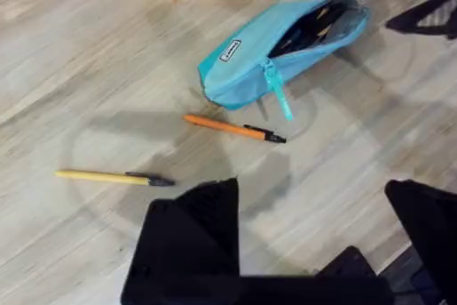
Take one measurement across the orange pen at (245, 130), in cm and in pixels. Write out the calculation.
Real size ≈ 14.8 cm
Endpoints: (183, 116), (286, 140)
Size in the image = √((286 - 183)² + (140 - 116)²) = 106 px
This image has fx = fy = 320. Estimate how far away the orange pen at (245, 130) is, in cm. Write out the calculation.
Depth = focal length × real size / size in the image = 320 × 14.8 / 106 = 44.7 cm
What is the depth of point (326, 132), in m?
0.48
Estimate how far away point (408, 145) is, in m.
0.52
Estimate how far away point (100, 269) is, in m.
0.42
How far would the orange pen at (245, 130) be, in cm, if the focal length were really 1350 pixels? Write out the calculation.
Depth = focal length × real size / size in the image = 1350 × 14.8 / 106 = 188.5 cm
